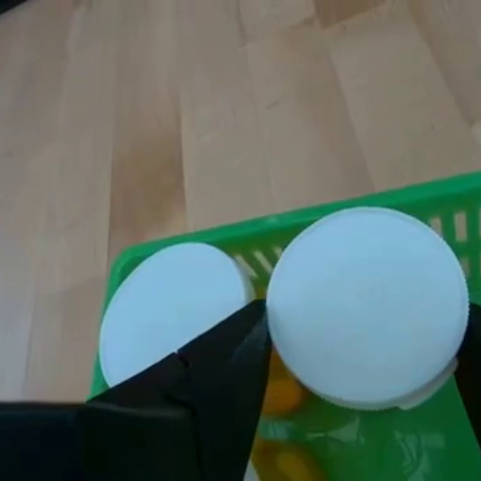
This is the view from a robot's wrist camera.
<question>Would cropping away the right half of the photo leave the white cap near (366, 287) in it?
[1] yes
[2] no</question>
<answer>2</answer>
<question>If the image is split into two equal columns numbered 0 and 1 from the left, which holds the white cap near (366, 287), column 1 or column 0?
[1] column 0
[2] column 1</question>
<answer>2</answer>
